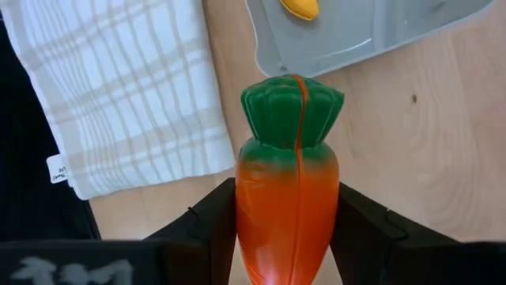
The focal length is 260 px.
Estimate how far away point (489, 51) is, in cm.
18.9
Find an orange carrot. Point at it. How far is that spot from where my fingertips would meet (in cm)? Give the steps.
Where the fingertips would meet: at (279, 187), depth ≈ 10.9 cm
Orange carrot: at (288, 196), depth ≈ 7.2 cm
Forward = object depth - fingertip depth = 7.2 - 10.9 = -3.7 cm
Right of the fingertips ≈ -0.1 cm
Down from the fingertips ≈ -0.4 cm
Total distance = √(forward² + right² + down²) = √((-3.7)² + (-0.1)² + (-0.4)²) = 3.7 cm
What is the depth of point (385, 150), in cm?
21.9
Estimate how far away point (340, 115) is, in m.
0.23
